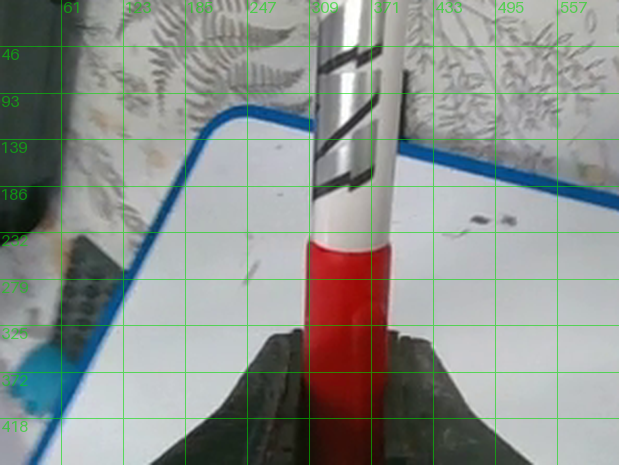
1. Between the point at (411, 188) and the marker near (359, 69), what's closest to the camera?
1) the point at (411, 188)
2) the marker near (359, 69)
2
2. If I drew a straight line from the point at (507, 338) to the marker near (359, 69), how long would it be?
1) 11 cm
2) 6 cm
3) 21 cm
3
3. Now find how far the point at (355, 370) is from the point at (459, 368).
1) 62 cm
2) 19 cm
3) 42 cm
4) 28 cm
2
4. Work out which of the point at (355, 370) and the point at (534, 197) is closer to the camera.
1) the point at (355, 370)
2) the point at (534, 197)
1
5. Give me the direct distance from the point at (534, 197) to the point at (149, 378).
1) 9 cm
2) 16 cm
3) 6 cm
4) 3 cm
2
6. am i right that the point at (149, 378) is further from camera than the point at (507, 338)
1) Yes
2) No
1
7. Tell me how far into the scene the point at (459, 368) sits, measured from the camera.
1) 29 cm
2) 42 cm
1
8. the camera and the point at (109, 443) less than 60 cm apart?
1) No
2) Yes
2
